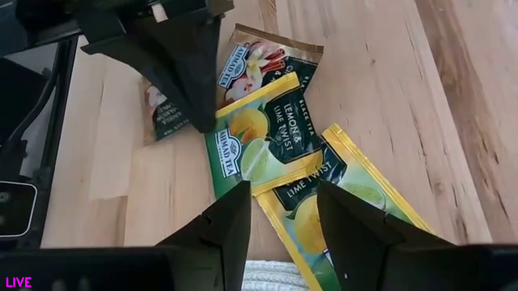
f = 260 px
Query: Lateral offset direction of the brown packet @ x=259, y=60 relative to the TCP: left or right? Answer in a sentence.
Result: To line up with the brown packet @ x=259, y=60, the gripper must shift left.
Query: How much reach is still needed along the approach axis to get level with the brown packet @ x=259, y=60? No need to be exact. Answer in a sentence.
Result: The approach depth from the fingertips to the brown packet @ x=259, y=60 is about 0.10 m.
